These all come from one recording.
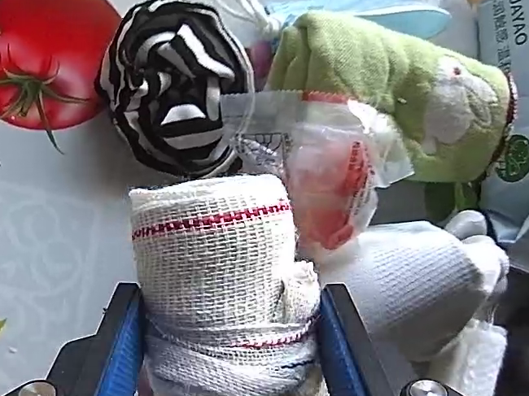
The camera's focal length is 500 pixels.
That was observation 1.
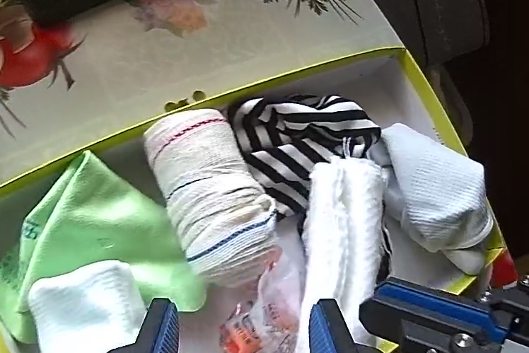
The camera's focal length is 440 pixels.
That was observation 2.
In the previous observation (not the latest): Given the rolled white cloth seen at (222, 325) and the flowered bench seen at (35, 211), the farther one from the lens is the flowered bench.
